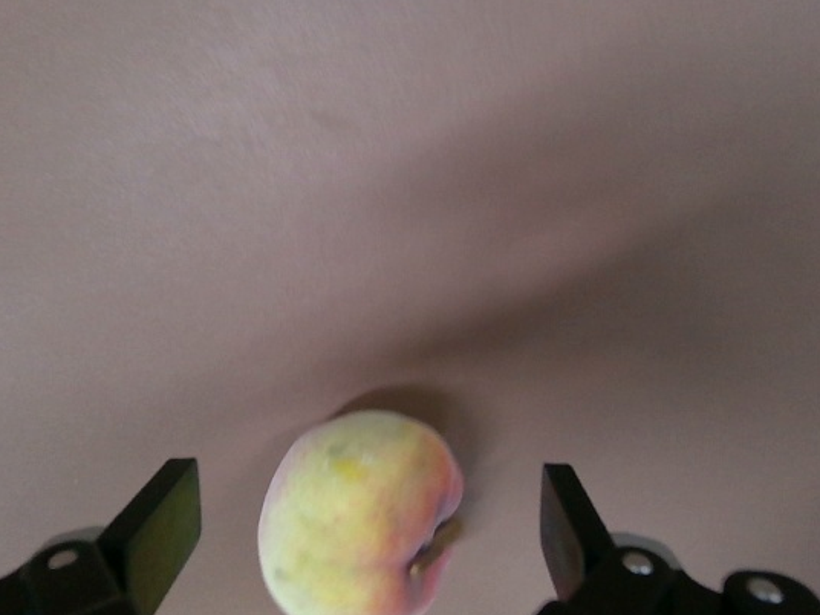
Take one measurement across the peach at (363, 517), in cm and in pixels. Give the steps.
Physical size ~ 7.0 cm
Opposite edges: (260, 517), (449, 517)
Size in the image = 449 - 260 = 189 px
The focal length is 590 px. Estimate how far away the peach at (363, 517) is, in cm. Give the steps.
Distance from the camera = focal length * physical size / size in the image = 590 * 7.0 / 189 = 21.9 cm
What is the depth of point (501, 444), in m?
0.26
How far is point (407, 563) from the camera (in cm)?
21.4
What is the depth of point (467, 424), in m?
0.26
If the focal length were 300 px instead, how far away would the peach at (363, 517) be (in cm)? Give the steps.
Distance from the camera = focal length * physical size / size in the image = 300 * 7.0 / 189 = 11.1 cm
